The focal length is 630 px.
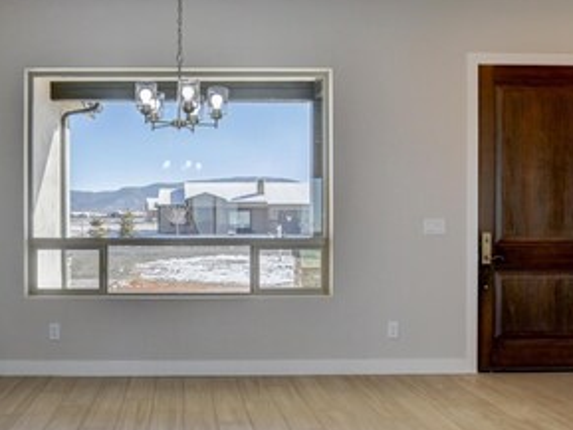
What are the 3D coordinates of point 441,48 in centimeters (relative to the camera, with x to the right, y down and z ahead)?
(118, -132, 522)

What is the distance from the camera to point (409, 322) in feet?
16.8

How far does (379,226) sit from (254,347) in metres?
1.36

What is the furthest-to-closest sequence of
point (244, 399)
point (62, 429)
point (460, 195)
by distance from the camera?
point (460, 195)
point (244, 399)
point (62, 429)

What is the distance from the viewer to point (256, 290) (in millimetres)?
4954

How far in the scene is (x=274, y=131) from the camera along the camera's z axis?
5.10 meters

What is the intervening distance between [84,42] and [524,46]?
3.47 m

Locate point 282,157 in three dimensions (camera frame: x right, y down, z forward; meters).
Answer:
(-0.06, -0.46, 5.11)

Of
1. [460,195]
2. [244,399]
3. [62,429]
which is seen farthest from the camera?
[460,195]

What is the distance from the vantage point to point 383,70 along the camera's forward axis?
512 cm

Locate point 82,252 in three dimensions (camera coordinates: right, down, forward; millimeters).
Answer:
(-1611, 295, 4740)

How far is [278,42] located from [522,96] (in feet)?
6.48

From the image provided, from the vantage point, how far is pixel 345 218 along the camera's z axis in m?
5.04

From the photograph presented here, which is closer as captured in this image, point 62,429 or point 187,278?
point 62,429

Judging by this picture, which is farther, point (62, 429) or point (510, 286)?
point (510, 286)

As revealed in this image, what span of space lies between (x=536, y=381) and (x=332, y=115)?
2525mm

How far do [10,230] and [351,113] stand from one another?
9.24 ft

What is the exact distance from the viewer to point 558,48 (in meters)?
5.37

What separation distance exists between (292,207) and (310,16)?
1.50 metres

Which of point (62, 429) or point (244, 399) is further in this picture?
point (244, 399)

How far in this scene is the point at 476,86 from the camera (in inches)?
207

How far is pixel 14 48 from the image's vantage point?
4622mm

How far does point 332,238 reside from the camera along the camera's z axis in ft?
16.4
